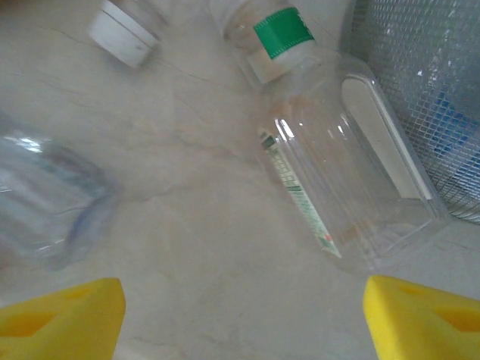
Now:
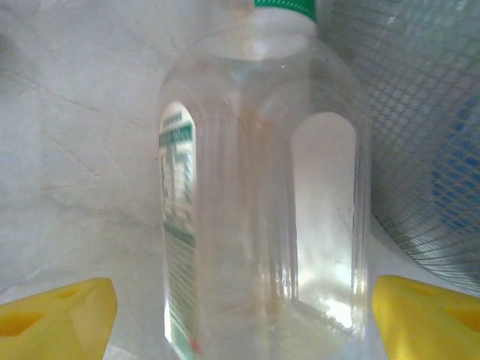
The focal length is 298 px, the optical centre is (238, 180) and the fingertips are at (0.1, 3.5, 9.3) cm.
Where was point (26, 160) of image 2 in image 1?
[165, 113]
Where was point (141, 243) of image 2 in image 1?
[236, 170]
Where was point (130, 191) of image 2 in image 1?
[229, 134]
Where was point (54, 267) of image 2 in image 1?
[180, 184]
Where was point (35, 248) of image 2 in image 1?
[169, 171]
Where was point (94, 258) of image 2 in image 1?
[205, 178]
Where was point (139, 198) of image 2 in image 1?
[235, 139]
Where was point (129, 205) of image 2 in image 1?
[228, 143]
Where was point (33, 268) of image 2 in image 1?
[167, 183]
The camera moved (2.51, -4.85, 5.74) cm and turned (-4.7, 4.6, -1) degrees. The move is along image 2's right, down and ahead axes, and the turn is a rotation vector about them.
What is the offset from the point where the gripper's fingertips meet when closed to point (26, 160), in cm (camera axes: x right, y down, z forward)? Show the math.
Match in image 1: (165, 113)
Lens distortion: small
Corrected for the turn = (165, 113) rotated by (4.7, -4.6, 1) degrees = (139, 83)
Parallax in x = 139 - 26 = 113 px
Pixels from centre = 139 - 238 = -99 px
Depth = (focal length * move right - pixels from centre * move ahead) / parallax = (298 * 2.51 - (-99) * 5.74) / 113 = (747.98 - (-568.26)) / 113 = 1316.24 / 113 = 11.6 cm
Right of the camera = (x - centre x) * depth / focal length = (26 - 238) * 11.6 / 298 = -8.3 cm
Down from the camera = (y - centre y) * depth / focal length = (160 - 180) * 11.6 / 298 = -0.8 cm
From the fingertips = (right, down, depth) - fingertips = (-8.3, -0.8, 11.6) - (0.1, 3.5, 9.3) = (-8.4, -4.3, 2.3) cm
If I closed now, would that point be between the fingertips? no
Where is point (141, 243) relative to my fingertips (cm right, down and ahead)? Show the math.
Match in image 1: (236, 170)
Lens distortion: small
Corrected for the turn = (236, 170) rotated by (4.7, -4.6, 1) degrees = (212, 145)
Parallax in y = 145 - 243 = -98 px
Pixels from centre = 145 - 180 = -35 px
Depth = (focal length * move down - pixels from centre * move ahead) / parallax = (298 * (-4.85) - (-35) * 5.74) / (-98) = (-1445.3 - (-200.9)) / (-98) = -1244.4 / (-98) = 12.7 cm
Right of the camera = (x - centre x) * depth / focal length = (141 - 238) * 12.7 / 298 = -4.1 cm
Down from the camera = (y - centre y) * depth / focal length = (243 - 180) * 12.7 / 298 = 2.7 cm
From the fingertips = (right, down, depth) - fingertips = (-4.1, 2.7, 12.7) - (0.1, 3.5, 9.3) = (-4.2, -0.8, 3.4) cm
If I closed now, would that point be between the fingertips? no
